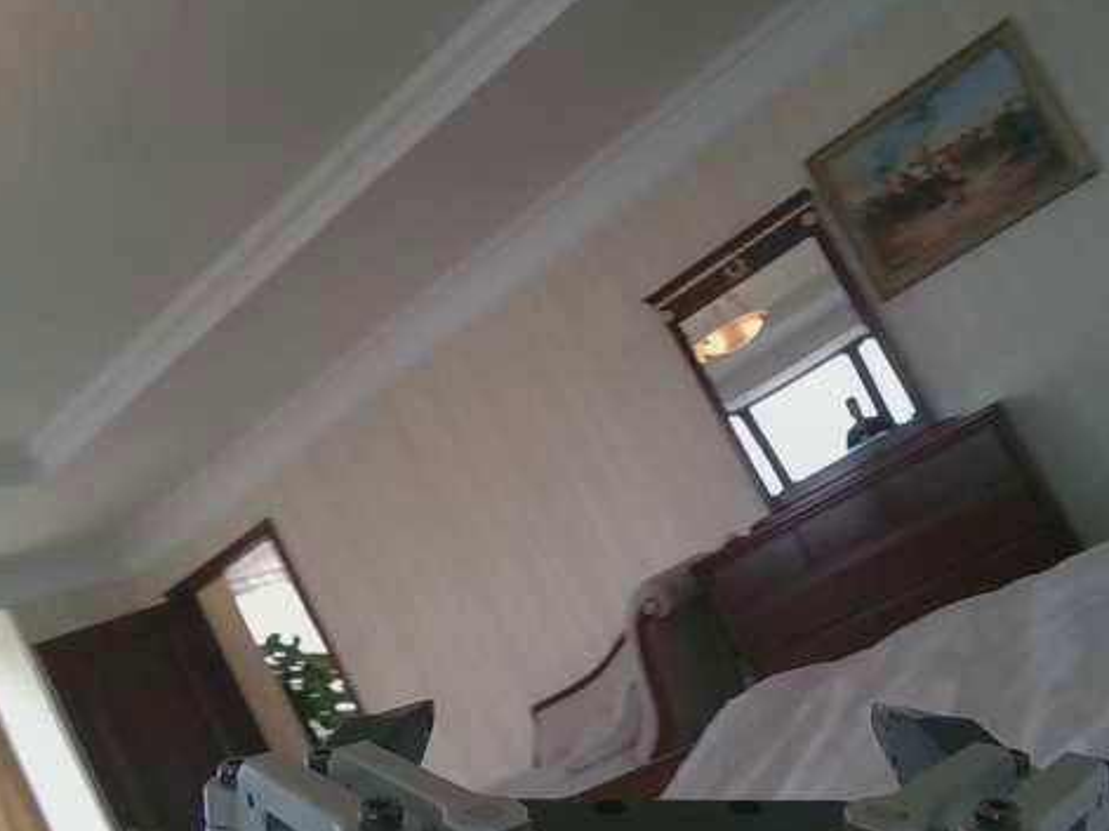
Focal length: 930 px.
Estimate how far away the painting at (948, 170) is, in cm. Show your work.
Physical size ≈ 59.3 cm
Opposite edges: (902, 94), (990, 239)
Size in the image = √((990 − 902)² + (239 − 94)²) = 170 px
Distance = focal length × physical size ÷ size in the image = 930 × 59.3 ÷ 170 = 324.4 cm
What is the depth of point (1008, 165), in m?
3.079
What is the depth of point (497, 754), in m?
4.190
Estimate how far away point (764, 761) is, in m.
1.203
